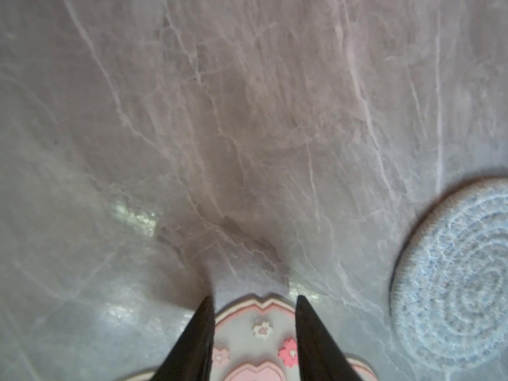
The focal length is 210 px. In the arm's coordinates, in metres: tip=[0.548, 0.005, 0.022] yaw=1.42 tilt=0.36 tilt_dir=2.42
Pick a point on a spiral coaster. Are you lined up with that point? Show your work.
Spiral coaster: at (475, 266)
Spot straight below the gripper: (254, 300)
Error right in the image ≈ 0.118 m
Error up in the image ≈ 0.007 m
Image right, in the arm's axes = (cos(yaw), sin(yaw)) = (cos(1.42), sin(1.42)) = (0.150, 0.989)
Image up, in the arm's axes = (-sin(yaw), cos(yaw)) = (-0.989, 0.150)
Move = error right × image right + error up × image up = 0.118 × (0.150, 0.989) + 0.007 × (-0.989, 0.150) = (0.011, 0.118) m
Goal = tip + move = (0.548, 0.005) + (0.011, 0.118) = (0.559, 0.123) m
Distance to move = √(0.011² + 0.118²) = 0.119 m
Lined up (within 0.02 m)? 0.119 ≥ 0.02, so no
